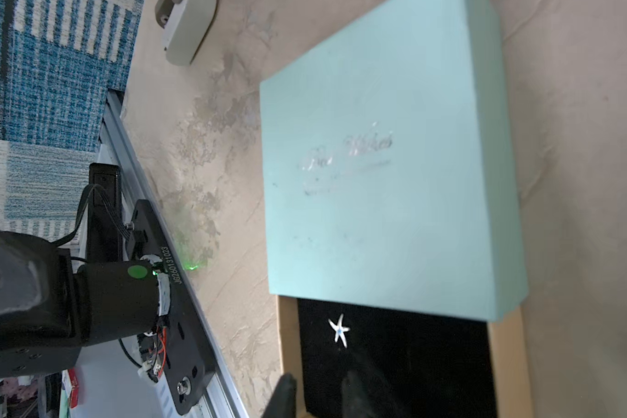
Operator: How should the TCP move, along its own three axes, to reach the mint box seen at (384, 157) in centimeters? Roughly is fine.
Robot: right by 2cm, then up by 6cm, then forward by 3cm
